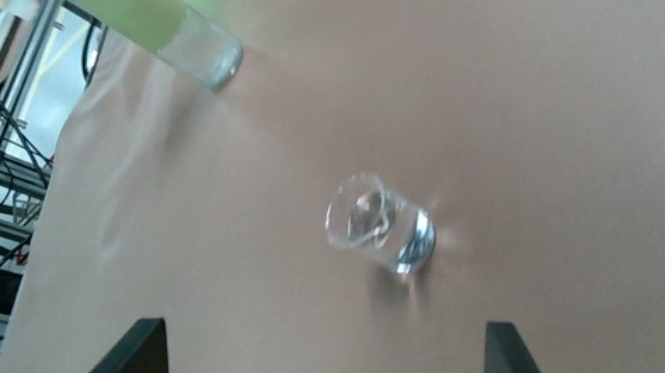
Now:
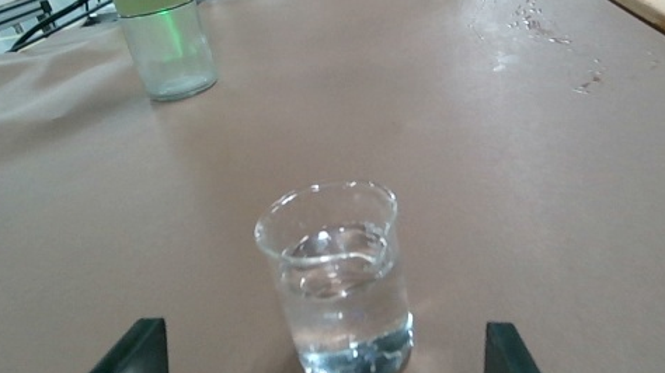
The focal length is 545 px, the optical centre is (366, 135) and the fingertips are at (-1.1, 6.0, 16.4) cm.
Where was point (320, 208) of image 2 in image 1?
[349, 200]
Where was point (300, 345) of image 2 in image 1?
[381, 262]
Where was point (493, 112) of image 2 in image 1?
[444, 0]
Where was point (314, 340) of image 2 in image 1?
[385, 258]
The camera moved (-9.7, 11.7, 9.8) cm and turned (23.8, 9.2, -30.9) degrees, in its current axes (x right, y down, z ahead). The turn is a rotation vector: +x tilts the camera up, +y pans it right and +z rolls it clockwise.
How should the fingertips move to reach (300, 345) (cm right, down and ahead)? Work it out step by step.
In image 1: (381, 262)
Lens distortion: small
Without the rotation = (381, 262) rotated by (-23.8, -9.2, 30.9) degrees = (136, 497)
Shift in x = 136 − 300 = -164 px
Pixels from centre = 136 − 366 = -230 px
Depth = (focal length × move right − pixels from centre × move ahead) / shift = (545 × (-9.7) − (-230) × 9.8) / (-164) = (-5286.5 − (-2254)) / (-164) = -3032.5 / (-164) = 18.5 cm
Right of the camera = (x − centre x) × depth / focal length = (300 − 366) × 18.5 / 545 = -2.2 cm
Down from the camera = (y − centre y) × depth / focal length = (345 − 135) × 18.5 / 545 = 7.1 cm
Offset = (right, down, depth) − fingertips = (-2.2, 7.1, 18.5) − (-1.1, 6.0, 16.4) = (-1.1, 1.1, 2.1) cm
Between the fingers? no
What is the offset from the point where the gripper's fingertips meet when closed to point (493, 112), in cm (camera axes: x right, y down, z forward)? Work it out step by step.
In image 1: (444, 0)
Lens distortion: small
Without the rotation = (444, 0) rotated by (-23.8, -9.2, 30.9) degrees = (356, 255)
Shift in y = 255 − 112 = 143 px
Pixels from centre = 255 − 135 = 120 px
Depth = (focal length × move down − pixels from centre × move ahead) / shift = (545 × 11.7 − 120 × 9.8) / 143 = (6376.5 − 1176) / 143 = 5200.5 / 143 = 36.4 cm
Right of the camera = (x − centre x) × depth / focal length = (493 − 366) × 36.4 / 545 = 8.5 cm
Down from the camera = (y − centre y) × depth / focal length = (112 − 135) × 36.4 / 545 = -1.5 cm
Offset = (right, down, depth) − fingertips = (8.5, -1.5, 36.4) − (-1.1, 6.0, 16.4) = (9.6, -7.5, 20.0) cm
Between the fingers? no
